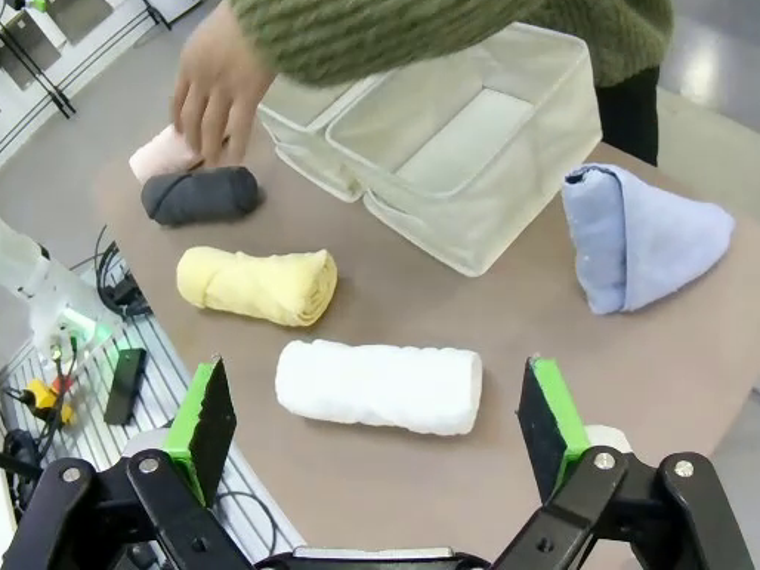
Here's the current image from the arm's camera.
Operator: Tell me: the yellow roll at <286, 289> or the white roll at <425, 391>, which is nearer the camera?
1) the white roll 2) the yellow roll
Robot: 1) the white roll
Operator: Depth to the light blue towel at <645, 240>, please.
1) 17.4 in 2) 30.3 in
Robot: 1) 17.4 in
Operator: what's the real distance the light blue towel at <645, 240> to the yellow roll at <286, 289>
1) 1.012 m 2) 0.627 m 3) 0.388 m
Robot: 3) 0.388 m
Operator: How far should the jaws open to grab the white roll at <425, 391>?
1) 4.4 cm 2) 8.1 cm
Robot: 2) 8.1 cm
